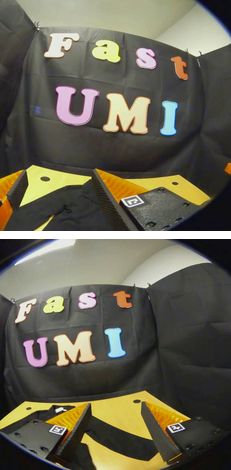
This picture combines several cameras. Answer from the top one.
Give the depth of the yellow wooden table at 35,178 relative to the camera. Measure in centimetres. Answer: 46.2
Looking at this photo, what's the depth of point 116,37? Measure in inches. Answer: 35.8
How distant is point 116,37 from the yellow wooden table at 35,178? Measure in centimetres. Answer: 127.0
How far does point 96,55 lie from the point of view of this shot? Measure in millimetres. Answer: 874
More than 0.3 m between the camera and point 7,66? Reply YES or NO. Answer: YES.
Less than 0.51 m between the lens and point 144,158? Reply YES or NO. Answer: NO.
